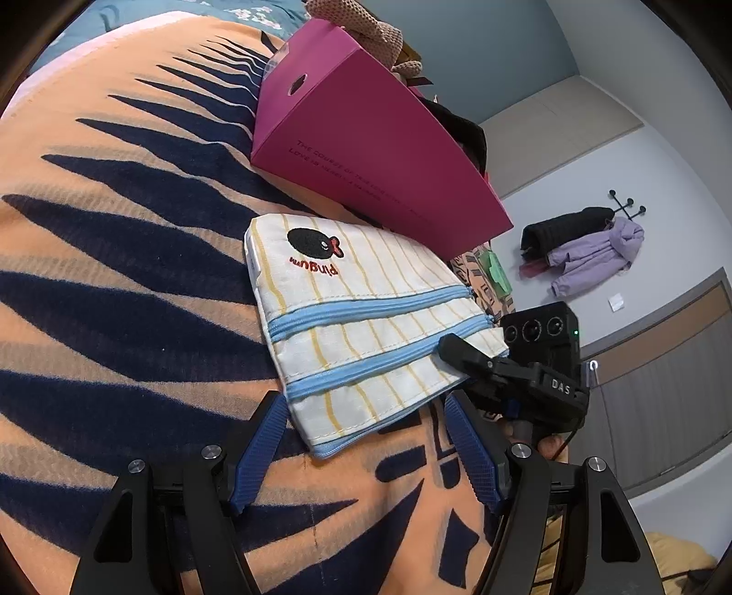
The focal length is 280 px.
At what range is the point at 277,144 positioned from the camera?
14.9 cm

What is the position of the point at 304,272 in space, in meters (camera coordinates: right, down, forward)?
(-0.033, -0.027, 0.144)

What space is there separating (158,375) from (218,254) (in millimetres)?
65

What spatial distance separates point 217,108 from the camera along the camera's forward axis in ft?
0.486

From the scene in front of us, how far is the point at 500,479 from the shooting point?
0.214ft

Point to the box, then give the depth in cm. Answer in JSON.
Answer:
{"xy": [366, 151], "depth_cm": 17.2}

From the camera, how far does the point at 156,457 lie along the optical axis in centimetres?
6.8

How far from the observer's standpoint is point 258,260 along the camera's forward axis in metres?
0.129

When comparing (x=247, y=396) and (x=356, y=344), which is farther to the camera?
(x=356, y=344)

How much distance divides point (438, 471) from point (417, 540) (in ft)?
0.186

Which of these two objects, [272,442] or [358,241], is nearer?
[272,442]

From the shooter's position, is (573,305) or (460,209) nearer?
(460,209)

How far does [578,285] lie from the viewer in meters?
1.194

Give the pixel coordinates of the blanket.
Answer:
[115, 275]

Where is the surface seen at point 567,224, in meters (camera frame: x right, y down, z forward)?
(1.130, -0.557, 1.232)

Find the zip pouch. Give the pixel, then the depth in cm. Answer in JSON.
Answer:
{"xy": [366, 330], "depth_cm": 15.4}

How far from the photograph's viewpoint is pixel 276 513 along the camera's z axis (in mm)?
92

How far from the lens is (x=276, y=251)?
0.138 m

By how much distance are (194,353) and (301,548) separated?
0.094m

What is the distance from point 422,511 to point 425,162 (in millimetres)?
251
